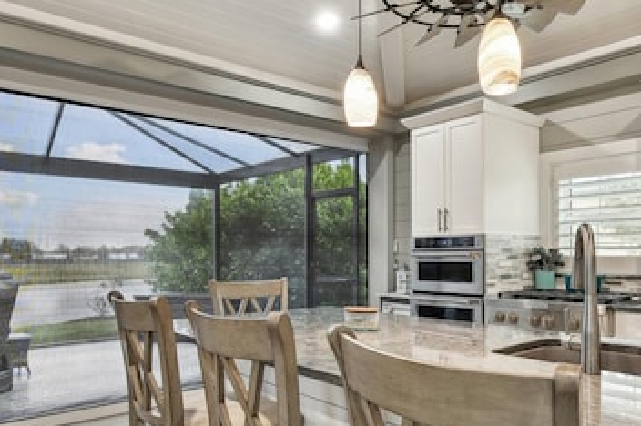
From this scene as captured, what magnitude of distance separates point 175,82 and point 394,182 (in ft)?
7.81

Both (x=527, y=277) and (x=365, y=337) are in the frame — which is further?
(x=527, y=277)

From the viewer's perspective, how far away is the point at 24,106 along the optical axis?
439 cm

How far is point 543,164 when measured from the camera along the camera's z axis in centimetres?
444

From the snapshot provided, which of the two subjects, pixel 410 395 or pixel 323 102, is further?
pixel 323 102

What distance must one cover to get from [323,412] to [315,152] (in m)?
4.12

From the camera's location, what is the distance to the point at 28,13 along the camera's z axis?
149 inches

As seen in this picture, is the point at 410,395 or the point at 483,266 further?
the point at 483,266

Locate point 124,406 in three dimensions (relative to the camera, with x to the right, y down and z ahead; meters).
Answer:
(-1.53, 1.57, 4.59)

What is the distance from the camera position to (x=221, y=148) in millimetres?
5260

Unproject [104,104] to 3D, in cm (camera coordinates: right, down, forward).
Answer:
(-161, -81, 459)

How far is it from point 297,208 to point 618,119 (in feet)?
10.3

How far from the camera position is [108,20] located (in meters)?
3.97

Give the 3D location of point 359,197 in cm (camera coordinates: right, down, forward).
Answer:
(45, -16, 590)

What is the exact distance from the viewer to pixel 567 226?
425 centimetres

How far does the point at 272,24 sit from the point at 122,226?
79.1 inches

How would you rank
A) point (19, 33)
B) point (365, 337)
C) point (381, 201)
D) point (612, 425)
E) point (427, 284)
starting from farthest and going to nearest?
point (381, 201) > point (427, 284) > point (19, 33) > point (365, 337) > point (612, 425)

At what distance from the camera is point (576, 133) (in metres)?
4.21

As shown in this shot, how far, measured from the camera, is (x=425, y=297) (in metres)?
4.52

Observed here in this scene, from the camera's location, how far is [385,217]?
5.64 meters

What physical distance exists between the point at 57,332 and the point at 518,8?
391 cm

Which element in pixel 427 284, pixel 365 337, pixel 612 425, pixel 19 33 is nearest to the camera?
pixel 612 425

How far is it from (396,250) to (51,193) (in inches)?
119
